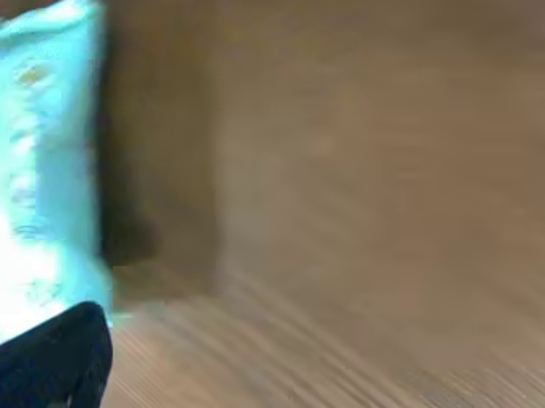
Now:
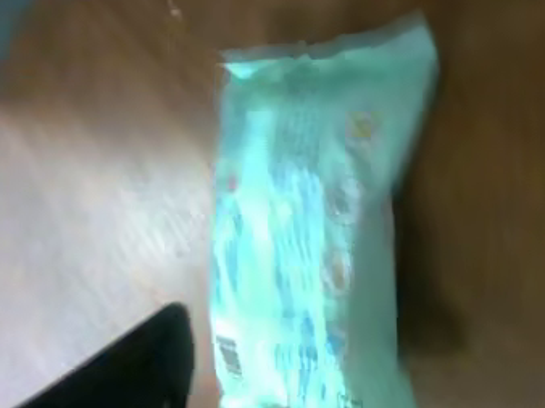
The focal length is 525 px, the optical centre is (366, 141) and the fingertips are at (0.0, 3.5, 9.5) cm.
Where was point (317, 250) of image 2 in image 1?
[0, 175]
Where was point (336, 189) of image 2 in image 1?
[16, 122]
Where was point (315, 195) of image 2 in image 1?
out of view
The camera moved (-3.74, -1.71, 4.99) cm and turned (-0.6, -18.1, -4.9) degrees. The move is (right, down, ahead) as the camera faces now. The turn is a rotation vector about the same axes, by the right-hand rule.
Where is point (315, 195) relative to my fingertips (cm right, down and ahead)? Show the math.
Same point in image 1: out of view, so can't triangulate
Depth ≈ 14.8 cm
Right of the camera = (x − centre x) × depth / focal length = (315 − 366) × 14.8 / 525 = -1.4 cm
Down from the camera = (y − centre y) × depth / focal length = (195 − 141) × 14.8 / 525 = 1.5 cm
Offset = (right, down, depth) − fingertips = (-1.4, 1.5, 14.8) − (0.0, 3.5, 9.5) = (-1.4, -2.0, 5.3) cm
If I closed now, would that point be between the fingertips? no
